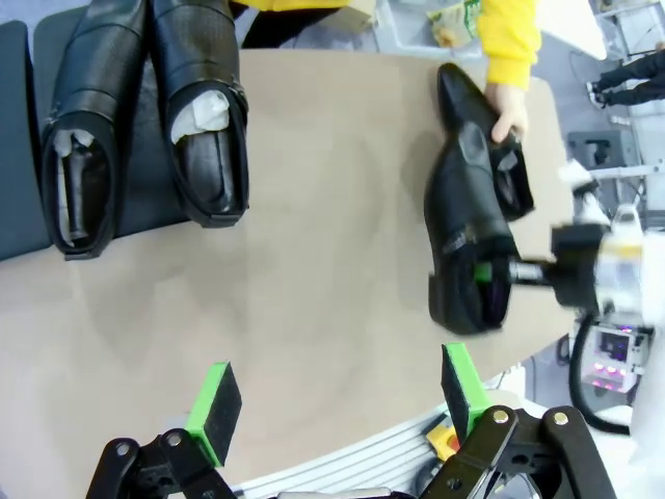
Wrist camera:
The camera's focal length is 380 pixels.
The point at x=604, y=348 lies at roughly 85.2 in from the camera.
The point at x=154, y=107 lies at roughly 13.0 in from the camera.
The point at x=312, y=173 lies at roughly 19.6 in from the camera.
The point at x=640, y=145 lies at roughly 113.4 in from the camera.
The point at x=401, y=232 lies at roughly 22.2 in from the camera.
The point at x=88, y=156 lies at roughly 11.4 in from the camera.
